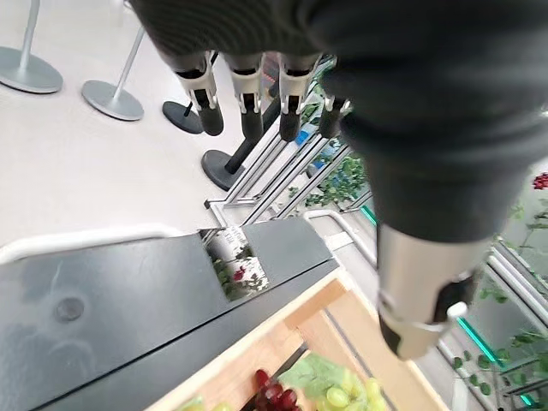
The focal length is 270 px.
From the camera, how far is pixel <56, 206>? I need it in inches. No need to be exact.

around 36 in

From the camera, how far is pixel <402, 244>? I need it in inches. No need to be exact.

around 3 in

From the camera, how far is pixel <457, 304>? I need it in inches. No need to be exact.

around 3 in

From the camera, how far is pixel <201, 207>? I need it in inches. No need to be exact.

around 52 in

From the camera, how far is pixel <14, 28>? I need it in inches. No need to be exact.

around 53 in

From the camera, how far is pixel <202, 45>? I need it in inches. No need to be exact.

around 3 in

